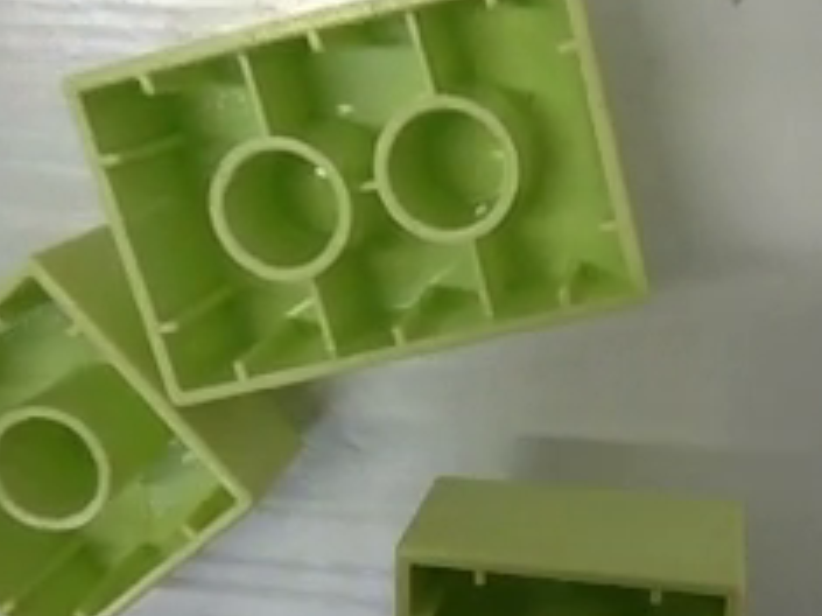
At its longest, the lime green lego located at (365, 183) measures roughly 46 mm.
The lime green lego located at (365, 183) is approximately 31 mm in width.
The small lime-green plastic brick located at (568, 614) has a depth from the camera of 140 mm.
